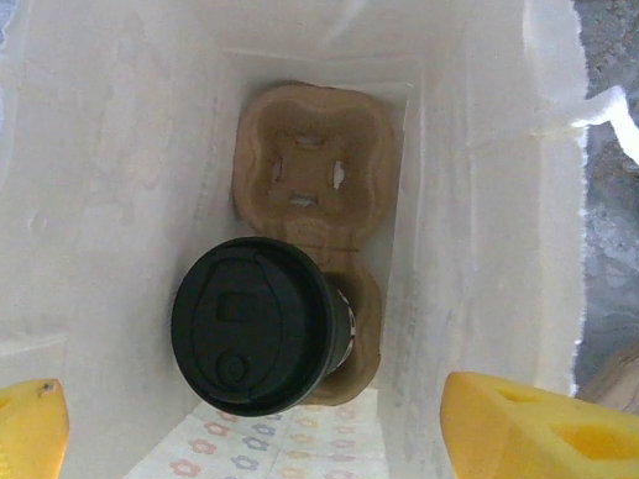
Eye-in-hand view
(1) If they were matching objects, which would take up more pixels in this wrist-camera shot, the cardboard carrier or the coffee?
Solution: the coffee
(2) Towing the cardboard carrier and the coffee away from the lens together, is the cardboard carrier the trailing one?
Solution: no
(3) In a top-to-bottom list of what's in the photo, would the cardboard carrier be placed ahead of the coffee?
Solution: yes
